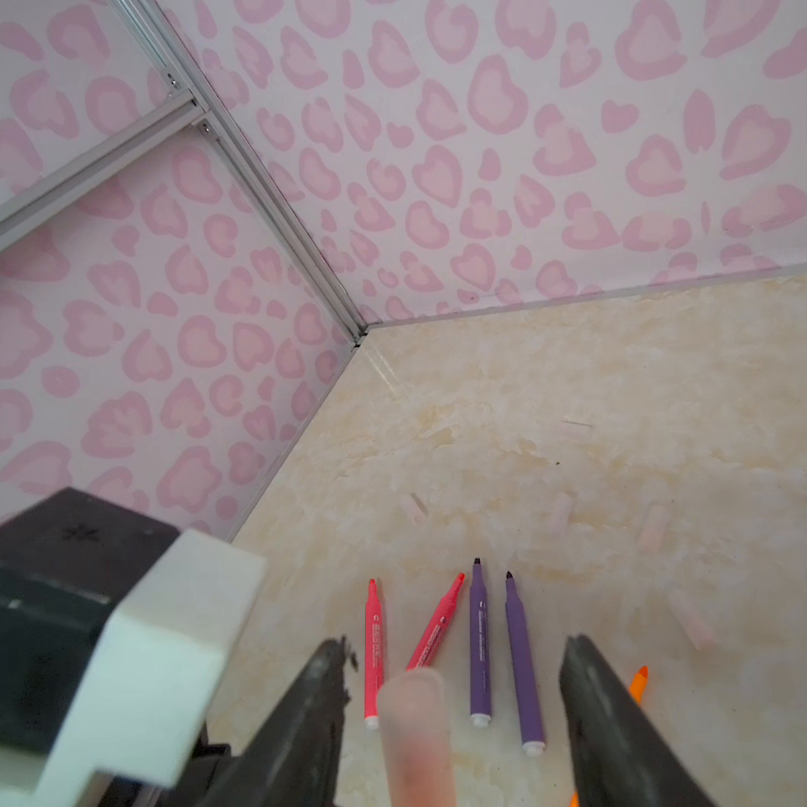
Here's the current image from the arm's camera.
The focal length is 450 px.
Prompt: Counting sideways only, which of the red pen @ x=371, y=603 or the purple pen @ x=519, y=640 sits farther from the right side of the frame?
1) the purple pen 2) the red pen
Response: 2

Prompt: A point further along the ray from the purple pen @ x=519, y=640 past the red pen @ x=371, y=603 lies on which side of the red pen @ x=371, y=603, right or left?
1) right 2) left
Response: 2

